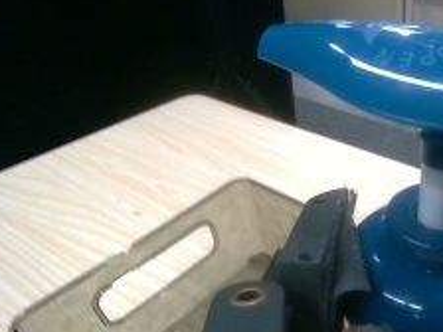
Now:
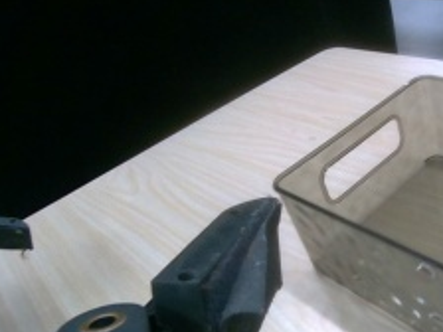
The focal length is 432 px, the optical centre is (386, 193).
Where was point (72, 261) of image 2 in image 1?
out of view
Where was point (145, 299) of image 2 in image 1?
out of view
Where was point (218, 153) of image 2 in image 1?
[16, 220]
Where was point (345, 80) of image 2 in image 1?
[194, 139]
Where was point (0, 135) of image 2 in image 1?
out of view
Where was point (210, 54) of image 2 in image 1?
[67, 66]
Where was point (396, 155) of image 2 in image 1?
[209, 259]
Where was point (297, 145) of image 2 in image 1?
[116, 220]
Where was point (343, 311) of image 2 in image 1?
out of view
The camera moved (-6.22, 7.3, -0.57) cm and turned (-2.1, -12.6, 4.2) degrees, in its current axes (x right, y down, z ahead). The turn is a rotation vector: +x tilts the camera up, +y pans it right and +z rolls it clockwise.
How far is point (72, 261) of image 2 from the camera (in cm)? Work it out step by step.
Match in image 1: out of view, so can't triangulate
Estimated depth ≈ 36.5 cm
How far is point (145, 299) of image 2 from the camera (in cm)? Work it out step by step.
Match in image 1: out of view, so can't triangulate
Estimated depth ≈ 31.3 cm
